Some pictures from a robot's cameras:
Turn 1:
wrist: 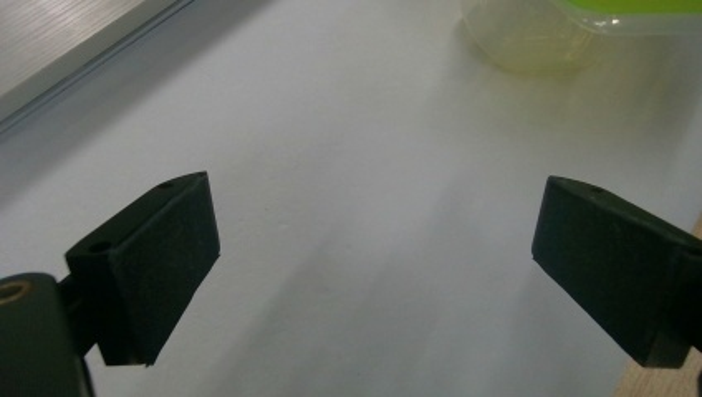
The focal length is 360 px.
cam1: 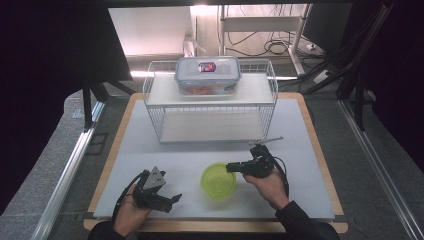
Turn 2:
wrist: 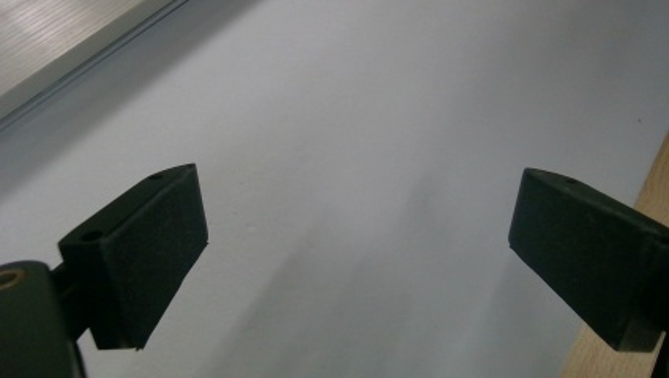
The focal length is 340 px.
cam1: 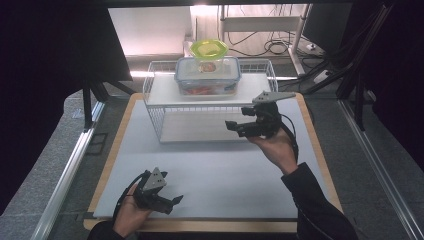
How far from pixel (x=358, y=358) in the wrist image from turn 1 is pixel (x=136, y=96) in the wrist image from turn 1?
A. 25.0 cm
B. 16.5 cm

B. 16.5 cm

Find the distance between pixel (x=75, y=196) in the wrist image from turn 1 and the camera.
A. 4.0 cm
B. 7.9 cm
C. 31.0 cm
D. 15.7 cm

D. 15.7 cm

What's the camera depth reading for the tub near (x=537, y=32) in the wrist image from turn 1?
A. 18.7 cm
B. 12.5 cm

A. 18.7 cm

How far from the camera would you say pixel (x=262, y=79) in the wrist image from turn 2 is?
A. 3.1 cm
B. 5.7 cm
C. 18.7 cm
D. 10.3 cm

C. 18.7 cm

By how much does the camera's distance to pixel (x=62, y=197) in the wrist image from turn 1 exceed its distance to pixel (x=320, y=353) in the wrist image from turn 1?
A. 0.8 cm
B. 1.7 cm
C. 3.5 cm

C. 3.5 cm

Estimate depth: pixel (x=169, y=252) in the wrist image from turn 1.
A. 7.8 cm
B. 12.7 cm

A. 7.8 cm

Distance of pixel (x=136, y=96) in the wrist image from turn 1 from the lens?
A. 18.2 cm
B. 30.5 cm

A. 18.2 cm

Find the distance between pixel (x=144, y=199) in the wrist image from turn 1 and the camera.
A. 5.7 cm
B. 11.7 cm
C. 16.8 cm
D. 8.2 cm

D. 8.2 cm

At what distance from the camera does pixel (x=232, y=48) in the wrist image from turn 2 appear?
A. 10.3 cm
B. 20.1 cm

B. 20.1 cm

